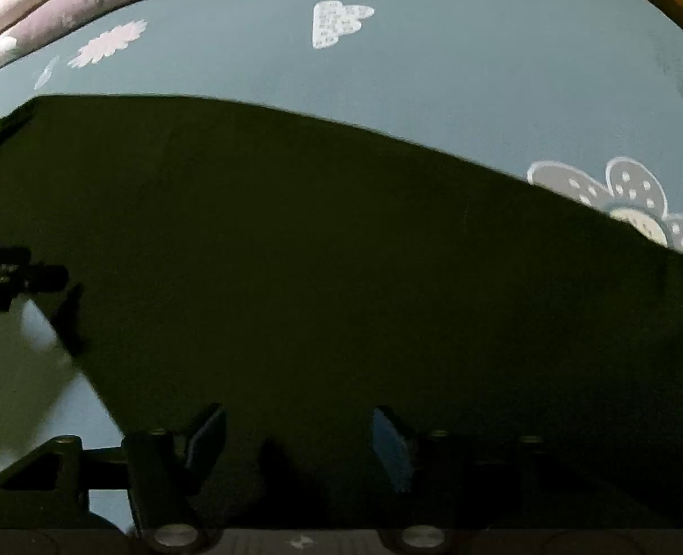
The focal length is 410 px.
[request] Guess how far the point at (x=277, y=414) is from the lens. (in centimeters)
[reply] 17.9
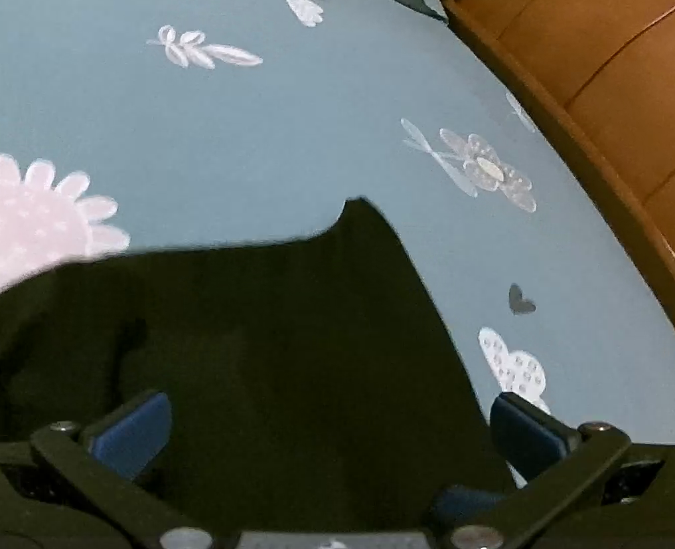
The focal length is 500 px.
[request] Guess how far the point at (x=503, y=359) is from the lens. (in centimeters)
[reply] 39.7
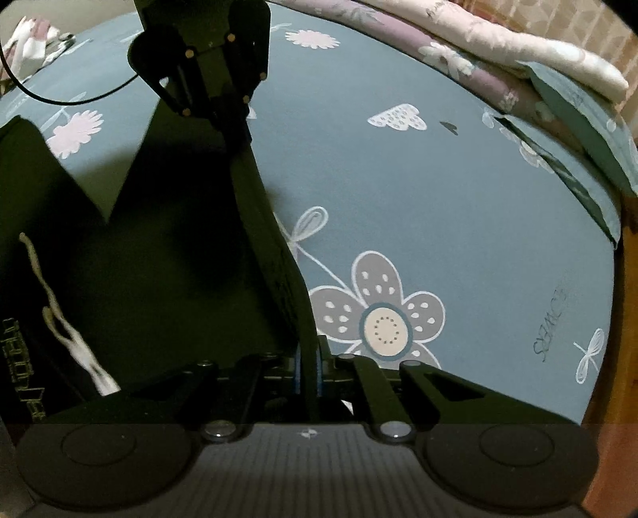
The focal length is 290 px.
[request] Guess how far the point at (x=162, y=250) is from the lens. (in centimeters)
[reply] 27.5
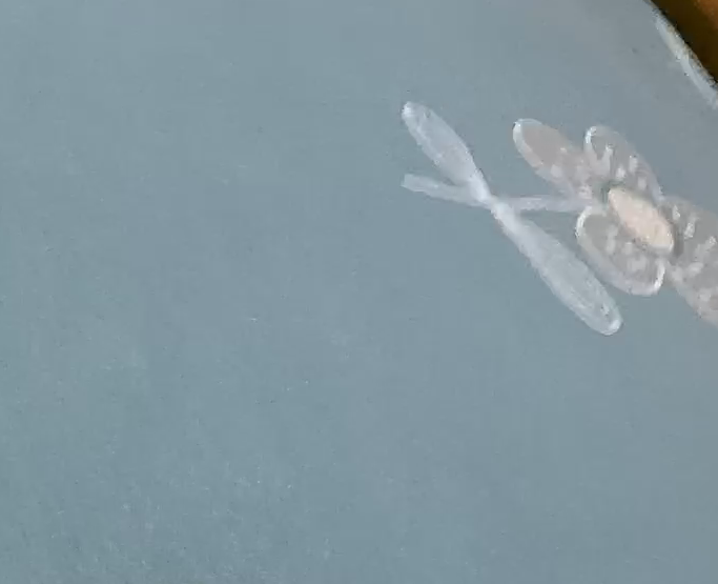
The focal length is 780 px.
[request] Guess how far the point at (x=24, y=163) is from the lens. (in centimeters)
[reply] 21.3
